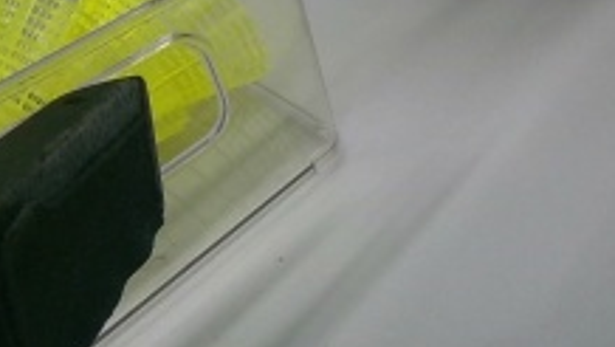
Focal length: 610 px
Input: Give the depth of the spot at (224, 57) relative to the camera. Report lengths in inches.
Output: 6.0 inches
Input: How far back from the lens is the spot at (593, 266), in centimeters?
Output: 15.2 centimeters
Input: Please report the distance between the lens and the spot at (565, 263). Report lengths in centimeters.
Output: 15.4 centimeters
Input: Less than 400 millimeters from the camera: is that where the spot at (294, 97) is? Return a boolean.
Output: True
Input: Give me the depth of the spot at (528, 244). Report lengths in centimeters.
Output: 16.1 centimeters
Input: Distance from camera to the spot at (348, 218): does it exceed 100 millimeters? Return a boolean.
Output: True
